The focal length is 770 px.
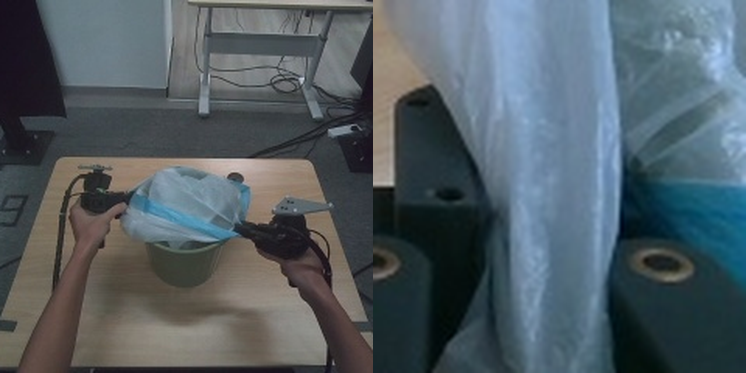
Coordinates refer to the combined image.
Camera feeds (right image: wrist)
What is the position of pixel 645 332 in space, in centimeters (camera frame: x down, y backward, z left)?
(1.3, -7.2, -0.7)

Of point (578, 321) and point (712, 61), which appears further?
point (712, 61)

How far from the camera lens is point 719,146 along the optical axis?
0.105 metres

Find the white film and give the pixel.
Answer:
(525, 280)

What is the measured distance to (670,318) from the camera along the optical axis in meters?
0.074

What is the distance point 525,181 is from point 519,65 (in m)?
0.015

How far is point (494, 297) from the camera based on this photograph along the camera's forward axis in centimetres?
8.8

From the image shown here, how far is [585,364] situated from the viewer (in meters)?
0.078

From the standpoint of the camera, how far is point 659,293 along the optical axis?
0.077 m

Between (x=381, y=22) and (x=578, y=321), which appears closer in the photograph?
(x=578, y=321)

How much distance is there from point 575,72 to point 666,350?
0.036 m

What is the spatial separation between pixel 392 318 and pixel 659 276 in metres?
0.028

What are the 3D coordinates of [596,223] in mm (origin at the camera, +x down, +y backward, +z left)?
(4, -84, -4)

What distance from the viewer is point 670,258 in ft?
0.279

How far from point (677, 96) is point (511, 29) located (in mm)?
26

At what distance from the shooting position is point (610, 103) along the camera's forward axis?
0.090m

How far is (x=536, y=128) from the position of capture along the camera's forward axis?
3.57 inches
